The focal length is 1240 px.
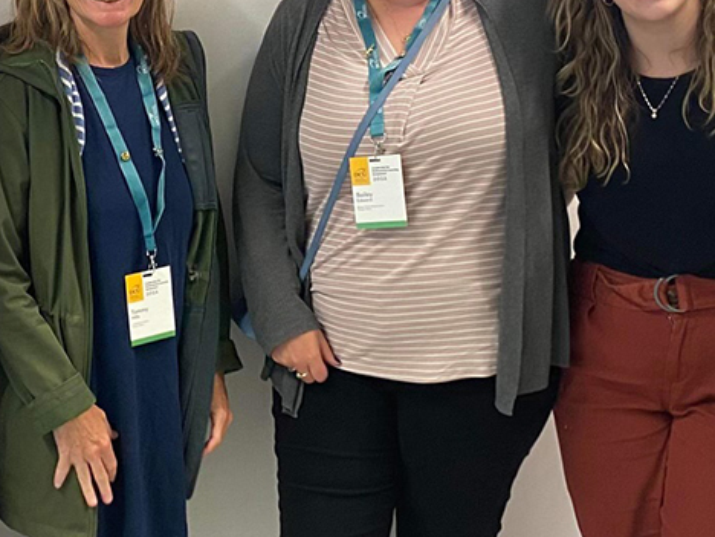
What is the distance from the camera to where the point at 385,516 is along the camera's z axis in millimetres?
2136

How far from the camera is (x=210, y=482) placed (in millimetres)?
2395

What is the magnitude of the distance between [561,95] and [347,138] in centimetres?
36

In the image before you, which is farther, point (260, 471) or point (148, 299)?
point (260, 471)

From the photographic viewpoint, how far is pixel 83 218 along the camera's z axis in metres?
1.87

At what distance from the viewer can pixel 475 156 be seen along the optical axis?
1976mm

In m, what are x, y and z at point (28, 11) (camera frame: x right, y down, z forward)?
(-0.51, -0.40, 1.91)

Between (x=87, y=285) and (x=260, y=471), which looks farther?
(x=260, y=471)

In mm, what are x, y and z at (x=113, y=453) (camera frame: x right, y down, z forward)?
(-384, 291, 1920)

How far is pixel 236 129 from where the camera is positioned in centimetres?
234

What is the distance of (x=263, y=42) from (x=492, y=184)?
19.1 inches

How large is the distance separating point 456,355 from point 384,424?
0.60 ft

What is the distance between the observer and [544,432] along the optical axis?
2614 millimetres

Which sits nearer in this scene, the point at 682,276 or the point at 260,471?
the point at 682,276

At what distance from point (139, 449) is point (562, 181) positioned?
81 cm

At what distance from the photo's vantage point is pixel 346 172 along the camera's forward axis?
201 cm

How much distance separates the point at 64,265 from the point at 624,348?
35.6 inches

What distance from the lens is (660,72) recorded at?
2.00 metres

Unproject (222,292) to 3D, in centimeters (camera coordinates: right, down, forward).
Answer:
(-23, 4, 211)

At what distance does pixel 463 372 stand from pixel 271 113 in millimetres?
539

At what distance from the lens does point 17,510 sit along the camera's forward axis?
1908mm
